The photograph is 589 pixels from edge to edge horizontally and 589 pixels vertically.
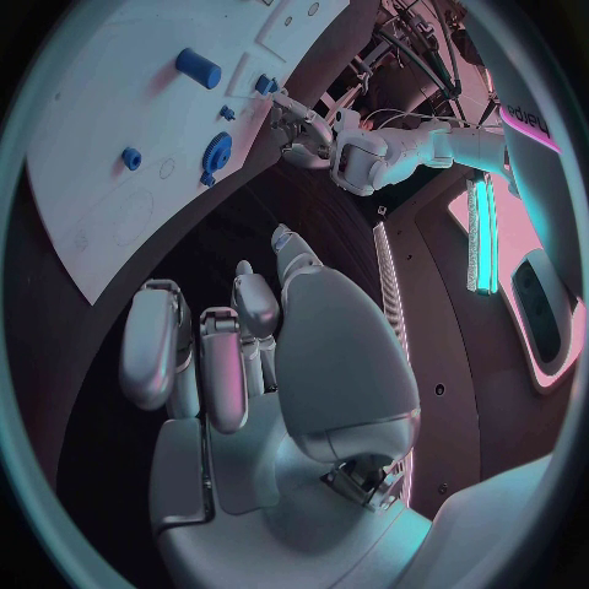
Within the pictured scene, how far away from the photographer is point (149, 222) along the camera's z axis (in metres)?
0.172

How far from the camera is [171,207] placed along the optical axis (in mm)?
206

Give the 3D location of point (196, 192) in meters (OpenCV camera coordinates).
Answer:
(-0.169, -0.148, 0.251)

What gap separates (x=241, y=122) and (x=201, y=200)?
16.5 centimetres

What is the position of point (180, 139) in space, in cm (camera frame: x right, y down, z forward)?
(-12.7, -14.4, 13.5)

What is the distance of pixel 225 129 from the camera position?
0.199 metres

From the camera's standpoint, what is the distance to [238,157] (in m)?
0.320

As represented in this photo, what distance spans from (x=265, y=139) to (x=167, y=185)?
0.341 metres

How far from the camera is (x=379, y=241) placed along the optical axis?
2.773 meters

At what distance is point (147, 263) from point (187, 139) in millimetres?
192

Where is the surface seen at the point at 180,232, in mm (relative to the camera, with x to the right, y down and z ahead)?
(-240, -109, 308)

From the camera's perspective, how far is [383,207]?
111.38 inches

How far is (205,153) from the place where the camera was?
0.196 meters

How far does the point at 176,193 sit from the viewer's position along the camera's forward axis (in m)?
0.196

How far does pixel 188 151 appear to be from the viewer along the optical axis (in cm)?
16.2
